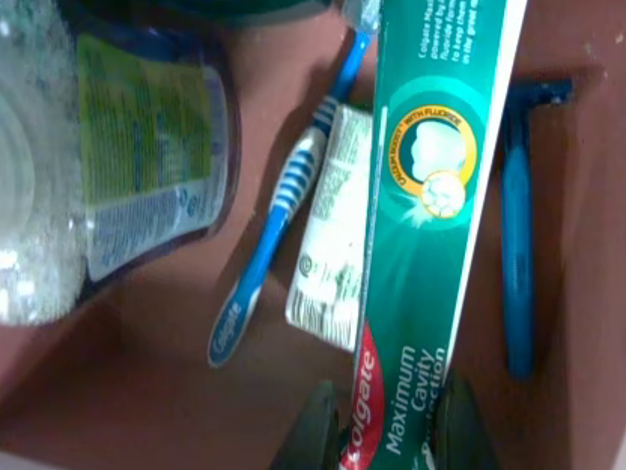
Between the green toothpaste tube at 431,186 and the small green-and-white packet at 330,238, the one that comes first in depth is the green toothpaste tube.
Of the point at 220,103 and the point at 130,208, nearest the camera position is the point at 130,208.
From the lens, the blue razor at 521,246 is about 0.174 m away.
Taking depth into account, the blue toothbrush at 276,223 and the point at 261,237 are 0.010 m apart.
Checking the point at 119,100 against the blue toothbrush at 276,223, the one with less depth is the point at 119,100.
From the look of it, the point at 181,381 is 0.217 m from the camera.
